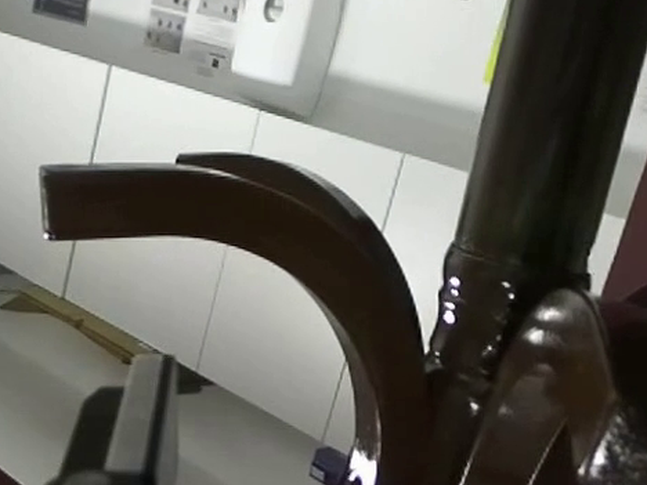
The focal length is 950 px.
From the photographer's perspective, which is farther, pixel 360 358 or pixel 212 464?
pixel 212 464

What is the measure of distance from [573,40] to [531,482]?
12.0 centimetres

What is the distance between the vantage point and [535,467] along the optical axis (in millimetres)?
258

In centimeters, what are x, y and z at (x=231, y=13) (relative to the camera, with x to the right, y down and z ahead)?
(-28.2, -69.1, 286.7)

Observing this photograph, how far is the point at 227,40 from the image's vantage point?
2.886 meters

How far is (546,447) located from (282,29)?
2465 millimetres

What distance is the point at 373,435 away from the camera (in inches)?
11.09

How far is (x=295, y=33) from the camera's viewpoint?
2.604 metres

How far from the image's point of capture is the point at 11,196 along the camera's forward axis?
300.2 centimetres

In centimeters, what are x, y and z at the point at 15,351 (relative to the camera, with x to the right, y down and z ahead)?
(-107.1, 38.1, 320.3)

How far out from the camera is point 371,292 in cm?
26.9

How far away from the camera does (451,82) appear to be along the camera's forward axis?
2.455 m

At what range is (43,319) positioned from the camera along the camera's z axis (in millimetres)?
3201

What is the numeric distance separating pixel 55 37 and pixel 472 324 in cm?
329.7

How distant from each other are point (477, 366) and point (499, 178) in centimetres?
5.5

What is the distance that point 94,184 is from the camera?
25.0 cm

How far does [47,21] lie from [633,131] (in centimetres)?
211.2

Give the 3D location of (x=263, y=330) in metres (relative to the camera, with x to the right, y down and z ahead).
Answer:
(-0.158, 0.230, 2.433)
